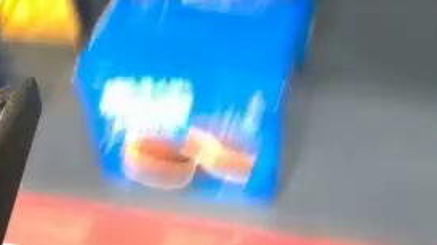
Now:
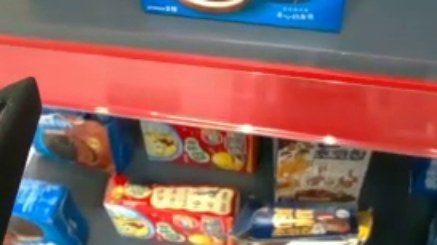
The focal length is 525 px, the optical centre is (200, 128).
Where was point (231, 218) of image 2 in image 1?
out of view
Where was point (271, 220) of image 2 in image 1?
out of view
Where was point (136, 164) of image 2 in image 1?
out of view
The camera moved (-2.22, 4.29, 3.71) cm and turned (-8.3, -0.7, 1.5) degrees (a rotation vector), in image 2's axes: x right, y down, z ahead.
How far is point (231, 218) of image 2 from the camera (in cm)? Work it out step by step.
Match in image 1: out of view, so can't triangulate
Depth ≈ 55.4 cm
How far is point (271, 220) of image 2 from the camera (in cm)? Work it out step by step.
Match in image 1: out of view, so can't triangulate
Depth ≈ 48.3 cm
